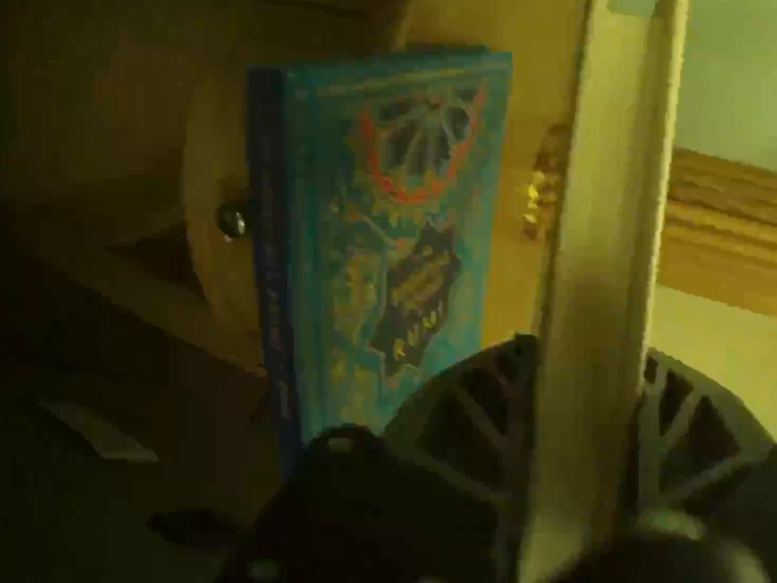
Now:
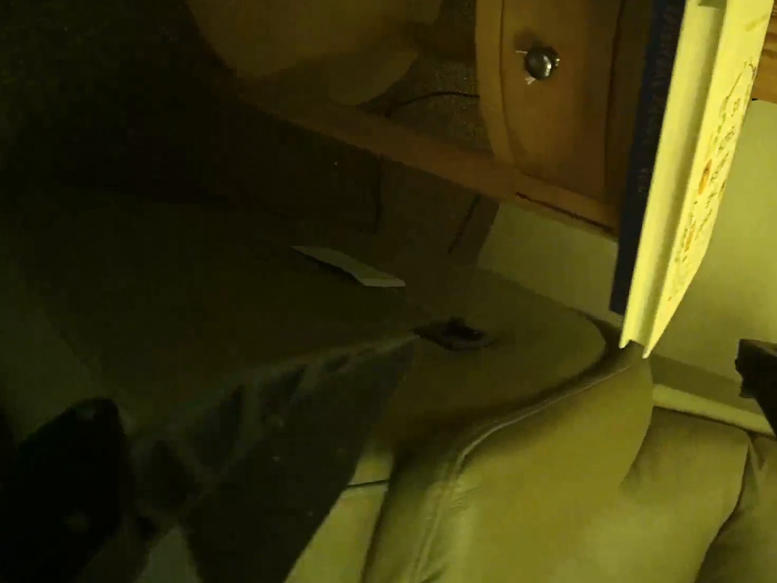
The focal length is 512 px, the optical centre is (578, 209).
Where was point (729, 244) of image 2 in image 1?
hidden
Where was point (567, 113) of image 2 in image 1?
hidden
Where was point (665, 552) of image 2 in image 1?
out of view
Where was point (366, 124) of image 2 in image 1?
[113, 270]
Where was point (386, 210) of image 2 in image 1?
[180, 361]
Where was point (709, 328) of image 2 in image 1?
hidden
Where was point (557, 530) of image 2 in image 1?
out of view
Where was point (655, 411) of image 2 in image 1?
out of view
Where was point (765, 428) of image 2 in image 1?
out of view
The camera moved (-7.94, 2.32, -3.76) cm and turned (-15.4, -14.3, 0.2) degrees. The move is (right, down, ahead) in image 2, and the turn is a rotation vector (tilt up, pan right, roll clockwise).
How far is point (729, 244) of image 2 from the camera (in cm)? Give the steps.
Match in image 1: hidden, so can't triangulate
Estimated depth ≈ 123.4 cm
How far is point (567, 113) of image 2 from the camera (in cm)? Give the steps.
Match in image 1: hidden, so can't triangulate
Estimated depth ≈ 31.3 cm
